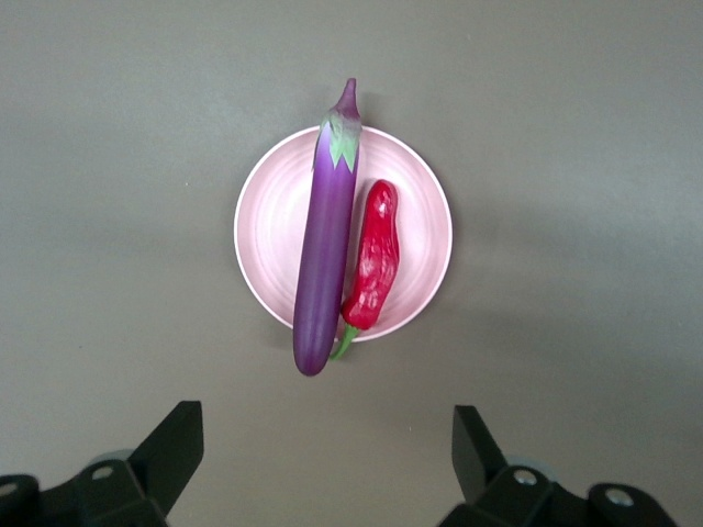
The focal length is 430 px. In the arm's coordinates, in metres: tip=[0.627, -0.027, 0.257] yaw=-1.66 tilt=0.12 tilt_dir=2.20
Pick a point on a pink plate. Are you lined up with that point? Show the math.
Pink plate: at (271, 205)
Where the gripper would land: (366, 297)
Gap right in the image ≈ -0.090 m
Gap up in the image ≈ 0.081 m
Image right, in the arm's axes = (cos(yaw), sin(yaw)) = (cos(-1.66), sin(-1.66)) = (-0.089, -0.996)
Image up, in the arm's axes = (-sin(yaw), cos(yaw)) = (0.996, -0.089)
Move = gap right × image right + gap up × image up = -0.090 × (-0.089, -0.996) + 0.081 × (0.996, -0.089) = (0.089, 0.082) m
Goal = tip + move = (0.627, -0.027) + (0.089, 0.082) = (0.716, 0.055) m
Distance to move = √(0.089² + 0.082²) = 0.121 m
Lined up (within 0.02 m)? 0.121 ≥ 0.02, so no
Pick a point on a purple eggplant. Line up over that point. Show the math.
Purple eggplant: at (325, 242)
Where the gripper would land: (366, 297)
Gap right in the image ≈ -0.032 m
Gap up in the image ≈ 0.051 m
Image right, in the arm's axes = (cos(yaw), sin(yaw)) = (cos(-1.66), sin(-1.66)) = (-0.089, -0.996)
Image up, in the arm's axes = (-sin(yaw), cos(yaw)) = (0.996, -0.089)
Move = gap right × image right + gap up × image up = -0.032 × (-0.089, -0.996) + 0.051 × (0.996, -0.089) = (0.054, 0.027) m
Goal = tip + move = (0.627, -0.027) + (0.054, 0.027) = (0.681, 0.000) m
Distance to move = √(0.054² + 0.027²) = 0.060 m
Lined up before moving (within 0.02 m)? 0.060 ≥ 0.02, so no
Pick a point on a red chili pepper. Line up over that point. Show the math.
Red chili pepper: at (379, 251)
Where the gripper would land: (366, 297)
Gap right in the image ≈ 0.012 m
Gap up in the image ≈ 0.040 m
Image right, in the arm's axes = (cos(yaw), sin(yaw)) = (cos(-1.66), sin(-1.66)) = (-0.089, -0.996)
Image up, in the arm's axes = (-sin(yaw), cos(yaw)) = (0.996, -0.089)
Move = gap right × image right + gap up × image up = 0.012 × (-0.089, -0.996) + 0.040 × (0.996, -0.089) = (0.039, -0.016) m
Goal = tip + move = (0.627, -0.027) + (0.039, -0.016) = (0.666, -0.043) m
Distance to move = √(0.039² + (-0.016)²) = 0.042 m
Lined up before moving (within 0.02 m)? 0.042 ≥ 0.02, so no
